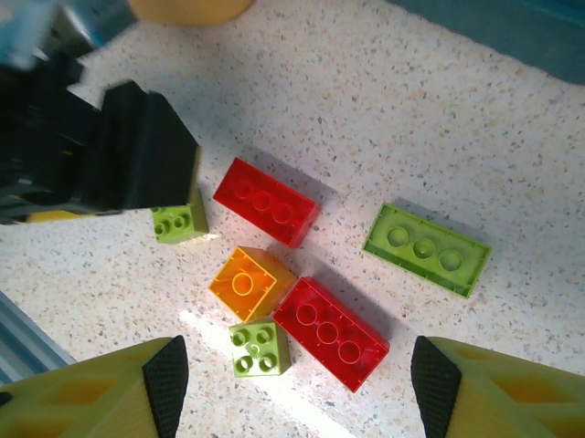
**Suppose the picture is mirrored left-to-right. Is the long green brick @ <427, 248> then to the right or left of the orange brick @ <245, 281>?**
left

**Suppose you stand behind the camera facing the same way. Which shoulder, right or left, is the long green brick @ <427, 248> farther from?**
left

